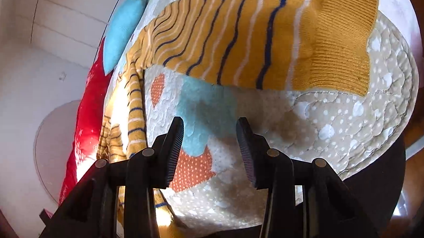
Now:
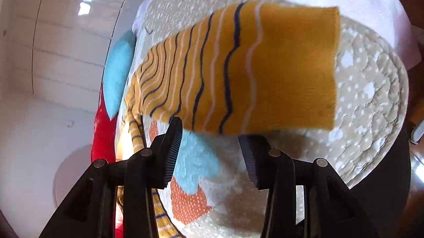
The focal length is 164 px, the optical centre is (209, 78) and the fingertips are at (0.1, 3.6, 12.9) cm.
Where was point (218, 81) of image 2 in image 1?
[257, 34]
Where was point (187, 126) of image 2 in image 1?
[209, 78]
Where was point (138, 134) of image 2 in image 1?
[138, 88]
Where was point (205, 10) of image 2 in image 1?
out of view
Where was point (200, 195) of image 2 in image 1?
[206, 158]
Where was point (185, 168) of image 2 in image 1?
[194, 126]
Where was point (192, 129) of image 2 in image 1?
[216, 80]
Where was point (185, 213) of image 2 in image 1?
[180, 178]
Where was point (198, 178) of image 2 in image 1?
[208, 138]
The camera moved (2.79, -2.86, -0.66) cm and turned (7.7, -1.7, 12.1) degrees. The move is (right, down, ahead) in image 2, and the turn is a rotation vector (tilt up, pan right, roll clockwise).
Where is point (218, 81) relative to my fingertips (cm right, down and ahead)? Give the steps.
Match in image 1: (257, 34)
Lens distortion: small
Without the rotation = (257, 34) rotated by (-7.7, 1.7, -12.1) degrees = (253, 47)
Disparity in x = 253 − 218 = 35 px
Pixels from centre = 253 − 209 = 44 px
Depth = (focal length × move right − pixels from centre × move ahead) ÷ disparity = (164 × 2.79 − 44 × (-0.66)) ÷ 35 = (457.56 − (-29.04)) ÷ 35 = 486.6 ÷ 35 = 13.9 cm
Right of the camera = (x − centre x) × depth ÷ focal length = (218 − 209) × 13.9 ÷ 164 = 0.8 cm
Down from the camera = (y − centre y) × depth ÷ focal length = (81 − 78) × 13.9 ÷ 164 = 0.3 cm
Offset = (right, down, depth) − fingertips = (0.8, 0.3, 13.9) − (0.1, 3.6, 12.9) = (0.7, -3.3, 1.0) cm
Would the fingertips close on that exact spot? no
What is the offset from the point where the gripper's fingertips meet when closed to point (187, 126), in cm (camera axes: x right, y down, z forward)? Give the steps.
Match in image 1: (209, 78)
Lens distortion: small
Without the rotation = (209, 78) rotated by (-7.7, 1.7, -12.1) degrees = (216, 99)
Disparity in x = 216 − 187 = 29 px
Pixels from centre = 216 − 209 = 7 px
Depth = (focal length × move right − pixels from centre × move ahead) ÷ disparity = (164 × 2.79 − 7 × (-0.66)) ÷ 29 = (457.56 − (-4.62)) ÷ 29 = 462.18 ÷ 29 = 15.9 cm
Right of the camera = (x − centre x) × depth ÷ focal length = (187 − 209) × 15.9 ÷ 164 = -2.1 cm
Down from the camera = (y − centre y) × depth ÷ focal length = (126 − 78) × 15.9 ÷ 164 = 4.7 cm
Offset = (right, down, depth) − fingertips = (-2.1, 4.7, 15.9) − (0.1, 3.6, 12.9) = (-2.2, 1.1, 3.0) cm
Would the fingertips close on that exact spot? no
